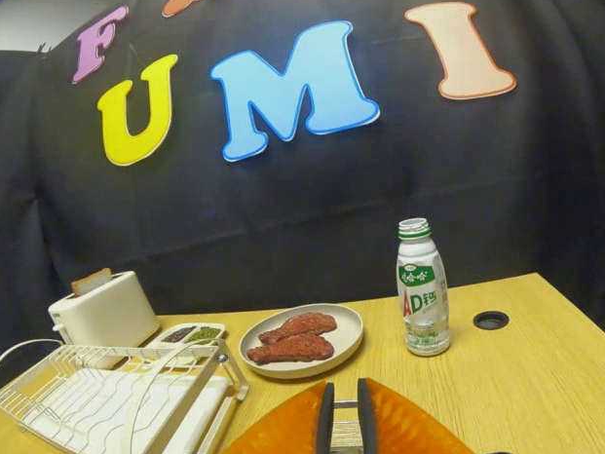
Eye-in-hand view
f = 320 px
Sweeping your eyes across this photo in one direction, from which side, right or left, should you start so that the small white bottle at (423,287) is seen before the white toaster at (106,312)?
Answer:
right
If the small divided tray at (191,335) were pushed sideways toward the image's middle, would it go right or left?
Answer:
right
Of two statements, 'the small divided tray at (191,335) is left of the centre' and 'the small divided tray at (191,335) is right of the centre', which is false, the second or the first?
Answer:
the second
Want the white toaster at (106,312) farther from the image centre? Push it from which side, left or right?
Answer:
right
